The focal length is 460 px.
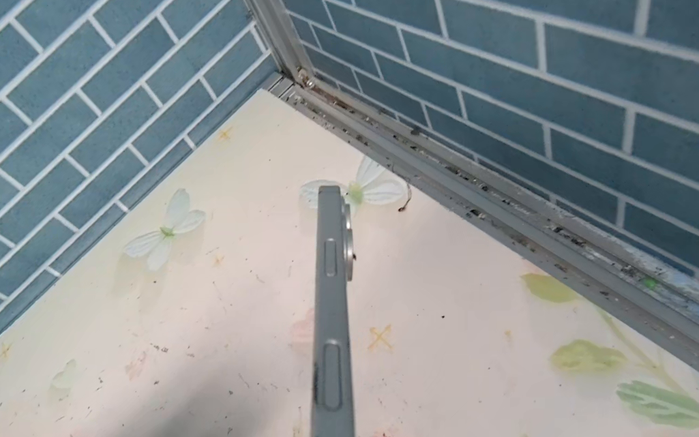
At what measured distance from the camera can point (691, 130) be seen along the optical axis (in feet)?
0.93

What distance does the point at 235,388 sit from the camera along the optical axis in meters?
0.38

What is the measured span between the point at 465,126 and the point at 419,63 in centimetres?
7.0

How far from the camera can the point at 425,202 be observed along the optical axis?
431 millimetres

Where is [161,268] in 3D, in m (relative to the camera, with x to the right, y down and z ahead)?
(-0.216, 0.056, 0.515)

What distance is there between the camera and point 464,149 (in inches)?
19.67

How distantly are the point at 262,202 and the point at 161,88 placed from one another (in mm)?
218

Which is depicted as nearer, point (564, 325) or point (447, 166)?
point (564, 325)

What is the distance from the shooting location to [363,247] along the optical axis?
0.42 meters

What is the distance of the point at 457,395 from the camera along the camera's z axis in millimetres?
316

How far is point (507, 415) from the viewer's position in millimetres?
297

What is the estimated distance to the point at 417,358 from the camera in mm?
343

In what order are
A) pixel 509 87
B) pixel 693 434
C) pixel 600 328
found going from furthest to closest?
pixel 509 87 > pixel 600 328 > pixel 693 434

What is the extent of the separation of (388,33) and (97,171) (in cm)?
39.6

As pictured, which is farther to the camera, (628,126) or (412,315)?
(412,315)

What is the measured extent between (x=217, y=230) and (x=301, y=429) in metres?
0.25

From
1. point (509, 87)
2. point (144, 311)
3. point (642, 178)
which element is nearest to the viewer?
point (642, 178)

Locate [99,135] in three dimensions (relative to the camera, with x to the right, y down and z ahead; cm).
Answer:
(-31.3, -9.3, 58.2)

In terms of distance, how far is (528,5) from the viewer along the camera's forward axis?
1.060ft

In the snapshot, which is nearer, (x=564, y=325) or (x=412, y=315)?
(x=564, y=325)

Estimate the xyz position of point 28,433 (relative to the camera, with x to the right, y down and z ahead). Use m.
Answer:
(-0.343, 0.214, 0.444)

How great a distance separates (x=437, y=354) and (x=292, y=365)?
0.401ft

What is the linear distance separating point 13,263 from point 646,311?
0.69 metres
